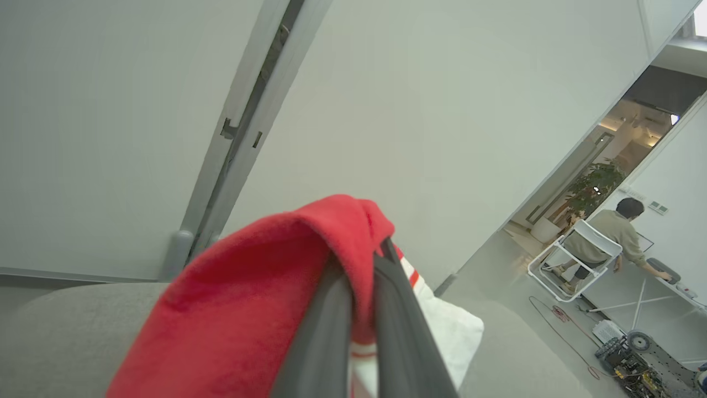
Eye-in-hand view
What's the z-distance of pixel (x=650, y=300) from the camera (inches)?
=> Around 97.0 in
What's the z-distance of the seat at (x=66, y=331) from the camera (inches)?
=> Around 9.5 in
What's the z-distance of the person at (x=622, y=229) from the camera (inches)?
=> Around 93.7 in
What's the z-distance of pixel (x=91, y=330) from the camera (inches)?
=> Around 9.8 in
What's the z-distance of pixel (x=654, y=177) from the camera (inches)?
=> Around 106.5 in
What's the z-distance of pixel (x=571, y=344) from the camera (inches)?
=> Around 78.6 in
